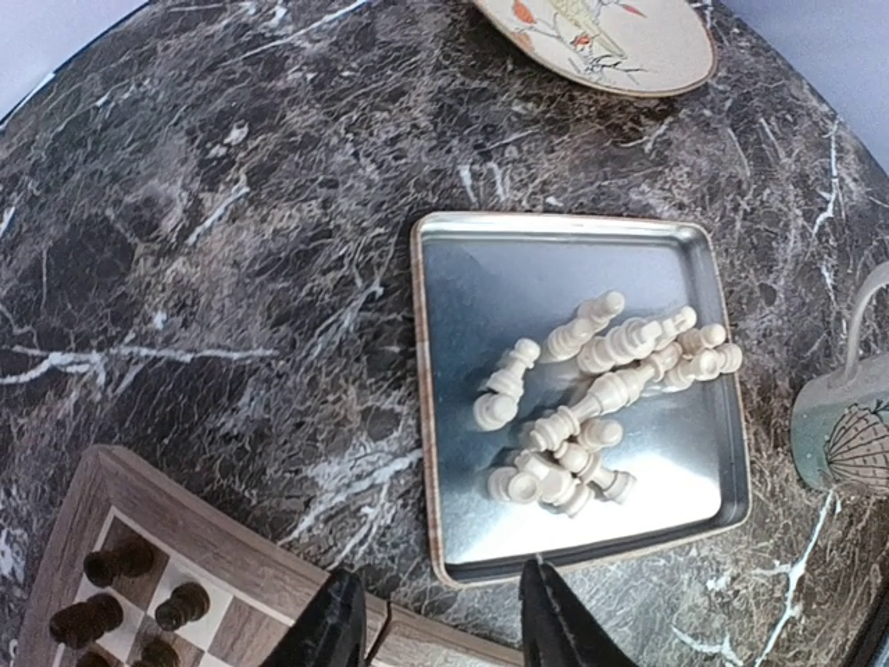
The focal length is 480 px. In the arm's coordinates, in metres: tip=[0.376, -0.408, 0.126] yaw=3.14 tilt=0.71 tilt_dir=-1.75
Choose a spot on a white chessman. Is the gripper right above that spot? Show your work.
White chessman: at (507, 381)
Spot straight below the gripper: (406, 527)
Gap right in the picture ~ 0.041 m
Gap up in the picture ~ 0.061 m
Picture right, in the arm's axes = (cos(yaw), sin(yaw)) = (cos(3.14), sin(3.14)) = (-1.000, 0.002)
Picture up, in the arm's axes = (-sin(yaw), cos(yaw)) = (-0.002, -1.000)
Move = gap right * picture right + gap up * picture up = 0.041 * (-1.000, 0.002) + 0.061 * (-0.002, -1.000) = (-0.041, -0.061) m
Goal = tip + move = (0.376, -0.408) + (-0.041, -0.061) = (0.335, -0.469) m
Length of the move = sqrt((-0.041)**2 + (-0.061)**2) = 0.073 m
Lined up (within 0.02 m)? 0.073 >= 0.02, so no
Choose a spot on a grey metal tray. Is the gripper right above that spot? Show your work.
Grey metal tray: at (502, 278)
Spot straight below the gripper: (406, 527)
Gap right in the picture ~ 0.046 m
Gap up in the picture ~ 0.114 m
Picture right, in the arm's axes = (cos(yaw), sin(yaw)) = (cos(3.14), sin(3.14)) = (-1.000, 0.002)
Picture up, in the arm's axes = (-sin(yaw), cos(yaw)) = (-0.002, -1.000)
Move = gap right * picture right + gap up * picture up = 0.046 * (-1.000, 0.002) + 0.114 * (-0.002, -1.000) = (-0.046, -0.114) m
Goal = tip + move = (0.376, -0.408) + (-0.046, -0.114) = (0.330, -0.522) m
Length of the move = sqrt((-0.046)**2 + (-0.114)**2) = 0.123 m
Lined up (within 0.02 m)? 0.123 >= 0.02, so no
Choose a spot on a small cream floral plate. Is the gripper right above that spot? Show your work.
Small cream floral plate: at (634, 47)
Spot straight below the gripper: (406, 527)
Gap right in the picture ~ 0.157 m
Gap up in the picture ~ 0.295 m
Picture right, in the arm's axes = (cos(yaw), sin(yaw)) = (cos(3.14), sin(3.14)) = (-1.000, 0.002)
Picture up, in the arm's axes = (-sin(yaw), cos(yaw)) = (-0.002, -1.000)
Move = gap right * picture right + gap up * picture up = 0.157 * (-1.000, 0.002) + 0.295 * (-0.002, -1.000) = (-0.158, -0.295) m
Goal = tip + move = (0.376, -0.408) + (-0.158, -0.295) = (0.218, -0.703) m
Length of the move = sqrt((-0.158)**2 + (-0.295)**2) = 0.335 m
Lined up (within 0.02 m)? 0.335 >= 0.02, so no
